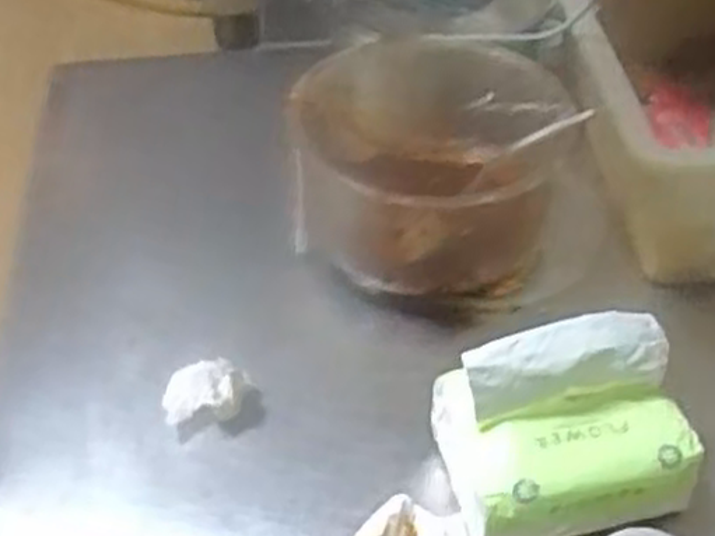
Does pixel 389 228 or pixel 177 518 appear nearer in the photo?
pixel 177 518

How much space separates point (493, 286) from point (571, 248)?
0.062 metres

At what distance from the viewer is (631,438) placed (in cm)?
52.6

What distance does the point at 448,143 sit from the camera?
69.7 cm

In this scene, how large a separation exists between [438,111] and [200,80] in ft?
0.820

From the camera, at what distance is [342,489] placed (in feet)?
1.898

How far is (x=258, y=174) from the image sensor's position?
745 mm

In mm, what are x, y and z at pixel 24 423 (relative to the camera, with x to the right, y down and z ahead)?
(-191, 90, 630)

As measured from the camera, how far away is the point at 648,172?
2.056 ft

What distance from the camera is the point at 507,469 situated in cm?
52.7

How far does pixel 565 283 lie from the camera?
699mm

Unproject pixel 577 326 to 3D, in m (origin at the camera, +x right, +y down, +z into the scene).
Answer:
(0.108, 0.029, 0.523)

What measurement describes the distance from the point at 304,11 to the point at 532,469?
22.81 inches

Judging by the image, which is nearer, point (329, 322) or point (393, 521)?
point (393, 521)

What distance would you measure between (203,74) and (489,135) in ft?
0.954

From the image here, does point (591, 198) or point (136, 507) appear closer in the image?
point (136, 507)

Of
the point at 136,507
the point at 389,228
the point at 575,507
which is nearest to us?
the point at 575,507

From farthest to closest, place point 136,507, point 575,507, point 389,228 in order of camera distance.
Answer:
point 389,228 → point 136,507 → point 575,507

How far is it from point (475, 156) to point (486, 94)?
4.0 centimetres

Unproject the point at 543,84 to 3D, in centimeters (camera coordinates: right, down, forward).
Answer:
(12.0, -11.7, 68.9)

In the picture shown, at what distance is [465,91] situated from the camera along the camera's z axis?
2.307ft

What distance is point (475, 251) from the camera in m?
0.643
